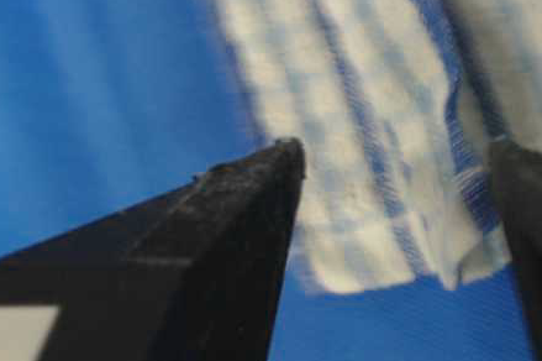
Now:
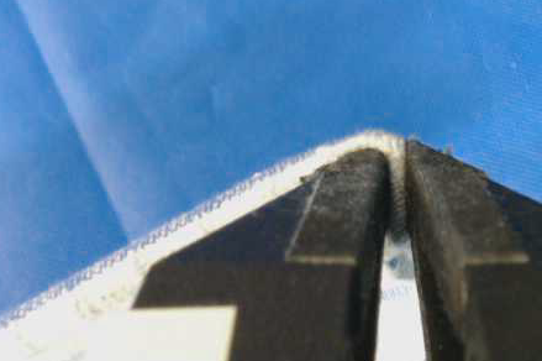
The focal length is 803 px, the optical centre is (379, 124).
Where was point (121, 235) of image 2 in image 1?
out of view
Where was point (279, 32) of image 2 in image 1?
out of view
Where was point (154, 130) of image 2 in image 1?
out of view
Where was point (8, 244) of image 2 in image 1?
out of view
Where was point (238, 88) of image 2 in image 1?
out of view
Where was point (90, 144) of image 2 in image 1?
out of view
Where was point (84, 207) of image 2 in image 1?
out of view
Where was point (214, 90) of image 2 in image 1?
out of view
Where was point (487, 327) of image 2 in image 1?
on the gripper
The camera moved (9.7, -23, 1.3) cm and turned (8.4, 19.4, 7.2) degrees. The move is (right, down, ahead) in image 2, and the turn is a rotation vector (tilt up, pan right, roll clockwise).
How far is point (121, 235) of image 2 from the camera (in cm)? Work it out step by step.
Same point in image 1: out of view, so can't triangulate
Depth ≈ 22.6 cm
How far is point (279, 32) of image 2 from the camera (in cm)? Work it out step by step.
Same point in image 1: out of view, so can't triangulate
Depth ≈ 24.3 cm
